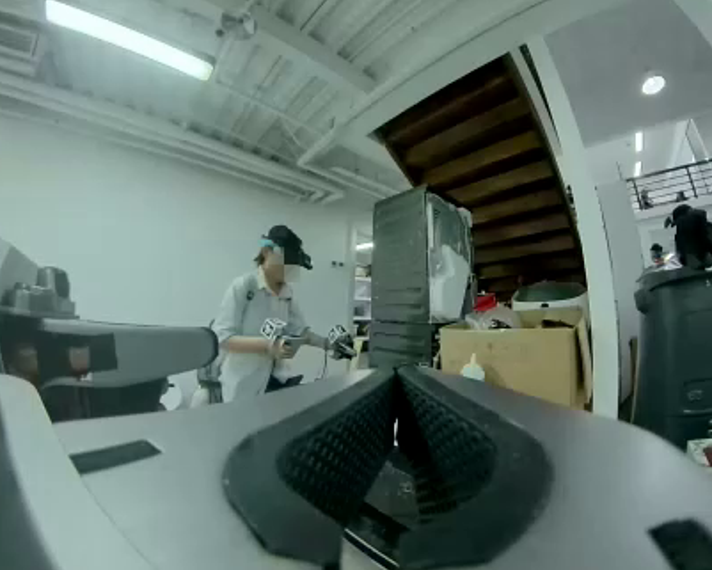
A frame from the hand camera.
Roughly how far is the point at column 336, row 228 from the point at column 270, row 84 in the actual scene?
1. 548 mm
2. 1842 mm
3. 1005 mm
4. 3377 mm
2. 1842 mm

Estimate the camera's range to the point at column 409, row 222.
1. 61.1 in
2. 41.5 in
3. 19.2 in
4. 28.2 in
1. 61.1 in

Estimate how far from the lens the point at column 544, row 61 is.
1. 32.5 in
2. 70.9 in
1. 32.5 in

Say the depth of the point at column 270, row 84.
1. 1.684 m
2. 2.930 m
1. 1.684 m

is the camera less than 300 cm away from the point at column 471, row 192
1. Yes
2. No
1. Yes

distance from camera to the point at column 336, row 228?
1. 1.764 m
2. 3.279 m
2. 3.279 m

